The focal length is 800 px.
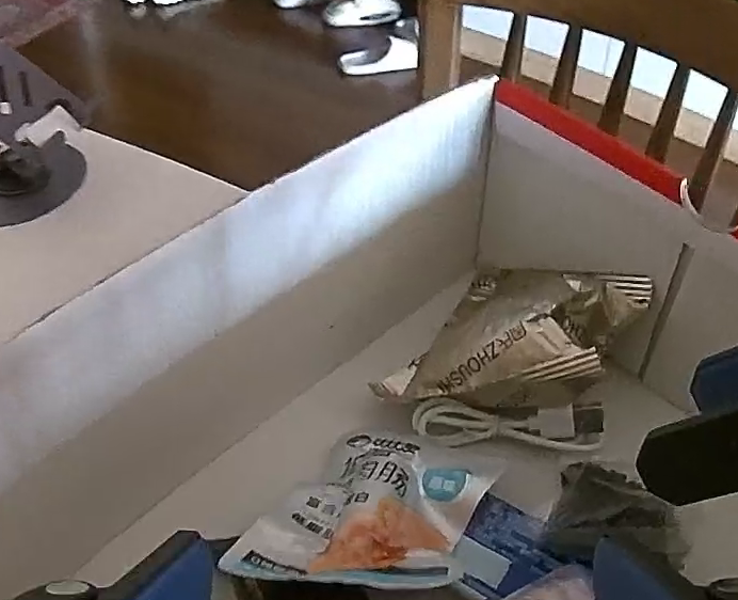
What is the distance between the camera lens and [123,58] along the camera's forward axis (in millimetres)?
2076

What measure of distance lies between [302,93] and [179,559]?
6.252 feet

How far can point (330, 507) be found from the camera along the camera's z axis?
0.888ft

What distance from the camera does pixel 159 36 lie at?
2170 millimetres

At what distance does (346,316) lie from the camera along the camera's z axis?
327mm

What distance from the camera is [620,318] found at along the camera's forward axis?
315mm

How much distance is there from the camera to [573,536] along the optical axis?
254 mm

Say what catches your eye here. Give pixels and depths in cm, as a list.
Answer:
- box [306, 241]: 28.4 cm
- dark crumpled packet [610, 503]: 26.2 cm

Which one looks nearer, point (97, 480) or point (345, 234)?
point (97, 480)

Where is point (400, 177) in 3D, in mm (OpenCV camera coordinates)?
(12, -47, 306)

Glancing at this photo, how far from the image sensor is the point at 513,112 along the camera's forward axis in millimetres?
320

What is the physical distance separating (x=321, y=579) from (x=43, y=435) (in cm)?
9.6

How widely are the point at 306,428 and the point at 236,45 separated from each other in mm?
1990

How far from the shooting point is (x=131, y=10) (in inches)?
90.76

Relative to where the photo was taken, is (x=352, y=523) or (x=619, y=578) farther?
(x=352, y=523)

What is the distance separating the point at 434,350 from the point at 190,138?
158.7 centimetres

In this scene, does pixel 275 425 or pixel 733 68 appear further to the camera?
pixel 733 68

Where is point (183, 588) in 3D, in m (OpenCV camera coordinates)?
(-0.029, 0.045, 0.117)
